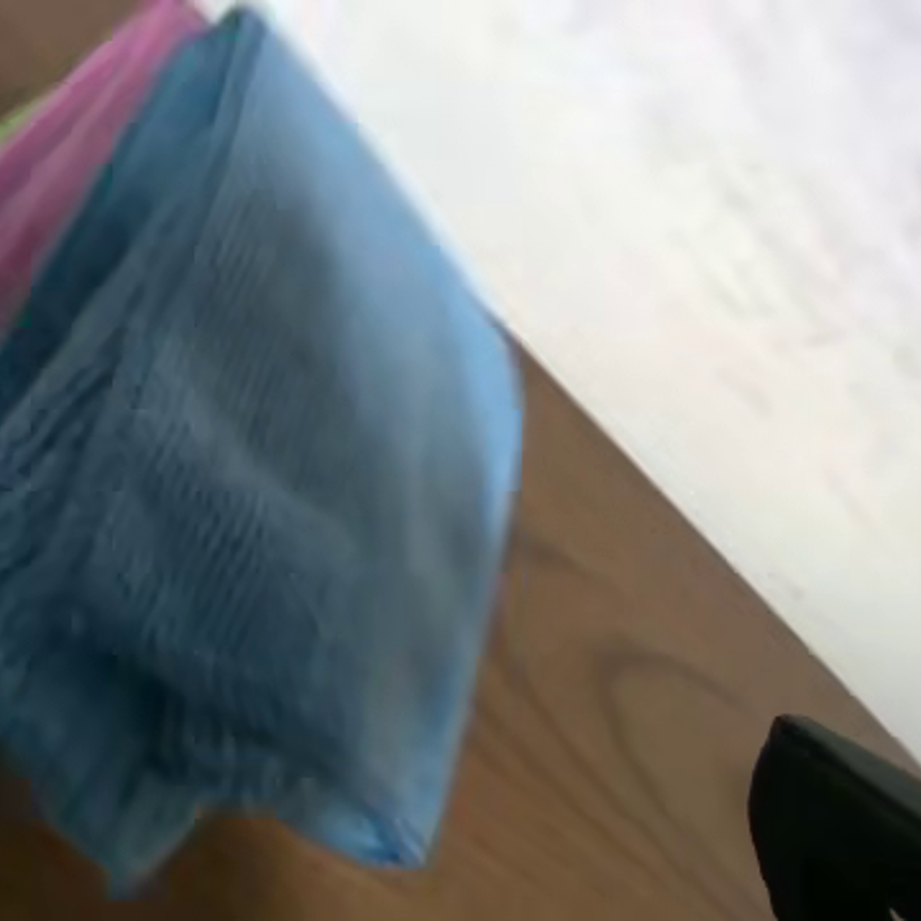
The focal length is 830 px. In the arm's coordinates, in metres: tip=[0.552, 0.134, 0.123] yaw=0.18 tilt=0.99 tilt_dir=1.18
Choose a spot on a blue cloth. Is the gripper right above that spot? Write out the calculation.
Blue cloth: at (167, 564)
Where the gripper would land: (151, 748)
Offset right in the image ≈ -0.006 m
Offset up in the image ≈ 0.028 m
Image right, in the arm's axes = (cos(yaw), sin(yaw)) = (cos(0.18), sin(0.18)) = (0.984, 0.179)
Image up, in the arm's axes = (-sin(yaw), cos(yaw)) = (-0.179, 0.984)
Move = offset right × image right + offset up × image up = -0.006 × (0.984, 0.179) + 0.028 × (-0.179, 0.984) = (-0.011, 0.026) m
New position = tip + move = (0.552, 0.134) + (-0.011, 0.026) = (0.541, 0.160) m
Distance to move = √((-0.011)² + 0.026²) = 0.028 m
Lined up (within 0.02 m)? 0.028 ≥ 0.02, so no
